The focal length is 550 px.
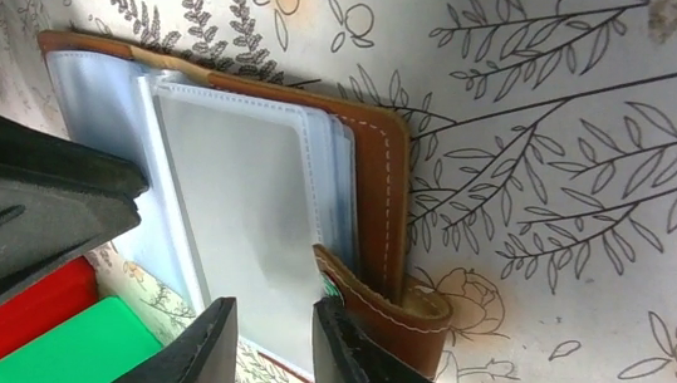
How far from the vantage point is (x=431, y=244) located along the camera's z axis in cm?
12.3

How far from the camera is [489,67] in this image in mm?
98

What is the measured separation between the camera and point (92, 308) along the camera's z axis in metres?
0.278

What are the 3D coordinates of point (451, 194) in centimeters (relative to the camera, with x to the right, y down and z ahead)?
(2.2, 0.1, 11.4)

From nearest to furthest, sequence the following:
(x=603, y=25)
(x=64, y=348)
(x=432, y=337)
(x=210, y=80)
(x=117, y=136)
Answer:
(x=603, y=25) → (x=432, y=337) → (x=210, y=80) → (x=117, y=136) → (x=64, y=348)

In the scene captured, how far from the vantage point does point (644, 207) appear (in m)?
0.091

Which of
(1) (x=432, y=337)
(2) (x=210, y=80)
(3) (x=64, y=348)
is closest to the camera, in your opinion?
(1) (x=432, y=337)

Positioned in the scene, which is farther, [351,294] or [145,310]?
[145,310]

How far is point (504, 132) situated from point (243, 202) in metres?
0.081

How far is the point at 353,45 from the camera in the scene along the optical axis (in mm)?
115

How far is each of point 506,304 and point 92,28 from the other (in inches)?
6.23

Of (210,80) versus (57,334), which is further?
(57,334)

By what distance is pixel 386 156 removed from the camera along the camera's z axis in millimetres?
117

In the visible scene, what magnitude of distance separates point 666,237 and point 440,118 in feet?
0.139

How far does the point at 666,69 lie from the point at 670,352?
0.159 ft

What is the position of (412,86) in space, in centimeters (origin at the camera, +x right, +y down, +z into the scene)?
(1.4, -2.0, 11.0)

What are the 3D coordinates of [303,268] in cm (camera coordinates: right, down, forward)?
(-1.0, 2.1, 15.0)

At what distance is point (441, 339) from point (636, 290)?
0.041 meters

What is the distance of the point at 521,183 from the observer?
0.103 metres

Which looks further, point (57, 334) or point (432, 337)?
point (57, 334)

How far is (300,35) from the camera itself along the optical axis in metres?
0.123

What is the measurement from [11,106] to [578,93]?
28.1 cm

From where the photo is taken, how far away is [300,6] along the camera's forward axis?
0.393 ft
